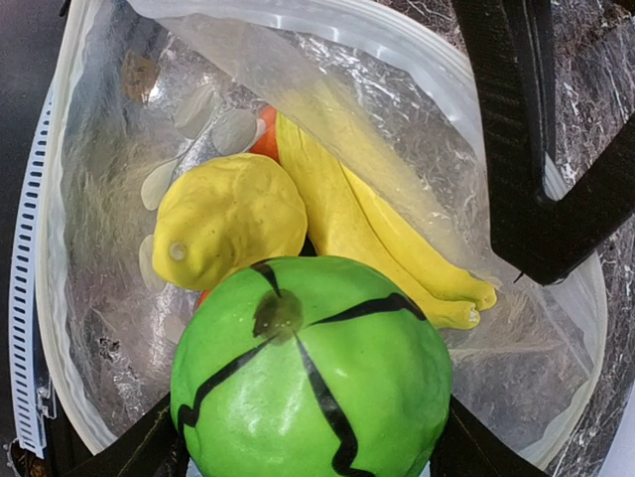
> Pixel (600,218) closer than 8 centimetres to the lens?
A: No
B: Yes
B
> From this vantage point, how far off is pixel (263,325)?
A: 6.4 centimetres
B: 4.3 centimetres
A
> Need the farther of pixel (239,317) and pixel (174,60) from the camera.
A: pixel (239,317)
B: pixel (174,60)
B
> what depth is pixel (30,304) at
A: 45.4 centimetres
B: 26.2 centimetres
B
